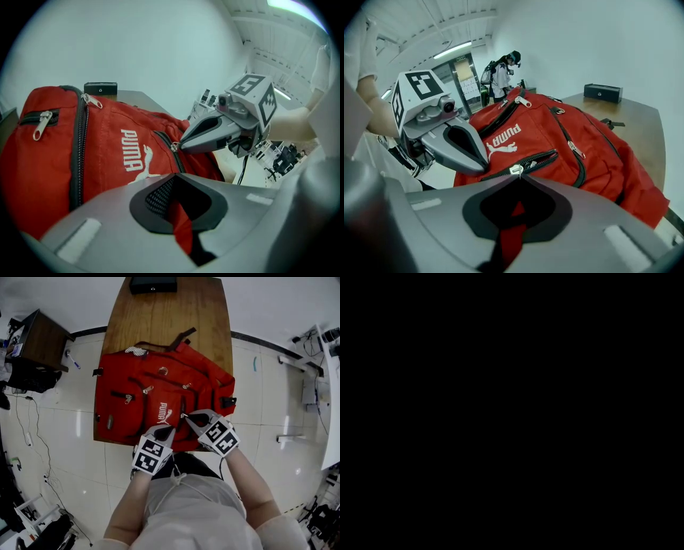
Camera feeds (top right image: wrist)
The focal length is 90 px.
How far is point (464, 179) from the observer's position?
0.547 feet

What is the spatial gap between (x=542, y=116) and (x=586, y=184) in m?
0.142

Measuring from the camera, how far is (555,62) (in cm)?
77.8

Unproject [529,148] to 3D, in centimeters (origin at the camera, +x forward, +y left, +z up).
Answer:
(14.4, -2.6, -2.0)

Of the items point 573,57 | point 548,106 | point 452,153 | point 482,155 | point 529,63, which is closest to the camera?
point 452,153

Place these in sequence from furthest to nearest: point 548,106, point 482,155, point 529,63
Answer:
1. point 529,63
2. point 548,106
3. point 482,155

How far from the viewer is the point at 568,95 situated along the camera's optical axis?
0.861 meters

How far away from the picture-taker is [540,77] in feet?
3.808

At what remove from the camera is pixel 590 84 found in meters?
0.470

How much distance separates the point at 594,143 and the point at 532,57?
156.0cm

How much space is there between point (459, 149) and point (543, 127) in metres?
0.143

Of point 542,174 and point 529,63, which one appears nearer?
point 542,174

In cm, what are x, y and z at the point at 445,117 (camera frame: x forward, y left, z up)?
(13.3, 11.8, 3.2)

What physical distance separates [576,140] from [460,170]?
8.09 inches

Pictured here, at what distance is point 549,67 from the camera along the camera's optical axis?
0.913 m

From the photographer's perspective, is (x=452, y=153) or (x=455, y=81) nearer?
(x=452, y=153)

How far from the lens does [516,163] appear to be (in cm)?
13.5

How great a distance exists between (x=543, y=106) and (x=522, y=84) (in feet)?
6.068

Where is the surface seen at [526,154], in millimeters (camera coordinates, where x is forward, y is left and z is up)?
(140, -19, -28)

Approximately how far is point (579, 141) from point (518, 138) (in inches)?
4.72

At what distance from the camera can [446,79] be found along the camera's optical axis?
3012mm

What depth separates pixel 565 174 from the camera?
12.4 centimetres

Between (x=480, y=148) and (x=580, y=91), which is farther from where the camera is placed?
(x=580, y=91)
